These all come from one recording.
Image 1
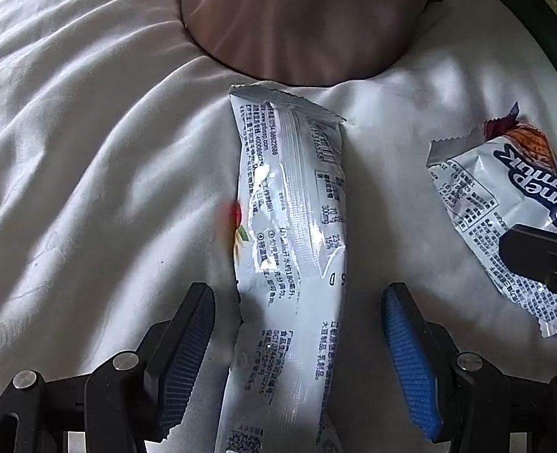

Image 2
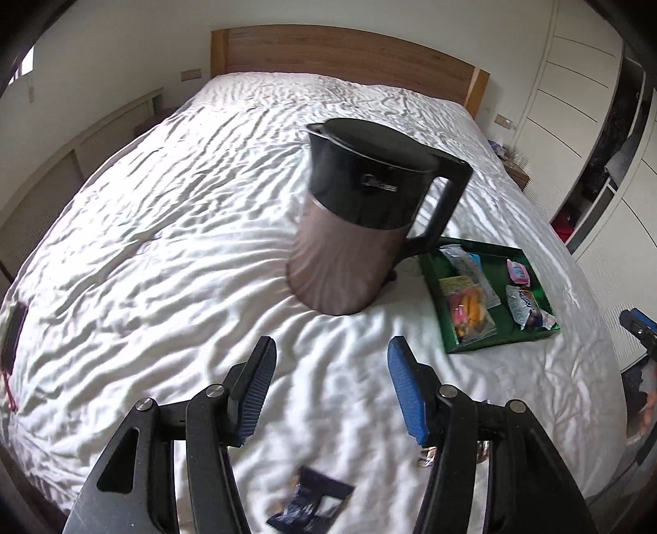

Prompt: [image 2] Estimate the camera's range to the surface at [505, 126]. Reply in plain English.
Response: It's about 136.7 cm away.

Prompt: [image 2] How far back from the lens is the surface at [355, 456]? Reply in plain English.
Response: Maybe 22.5 cm.

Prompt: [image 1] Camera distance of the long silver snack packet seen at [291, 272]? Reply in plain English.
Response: Close to 11.5 cm.

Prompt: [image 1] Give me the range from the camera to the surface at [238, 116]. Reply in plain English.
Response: That's 13.5 cm.

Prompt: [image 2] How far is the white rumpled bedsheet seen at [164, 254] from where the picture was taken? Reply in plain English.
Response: The white rumpled bedsheet seen at [164, 254] sits about 35.0 cm away.

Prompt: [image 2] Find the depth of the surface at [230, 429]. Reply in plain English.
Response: It's roughly 6.3 cm from the lens.

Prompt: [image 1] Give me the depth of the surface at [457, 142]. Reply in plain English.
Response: Maybe 11.4 cm.

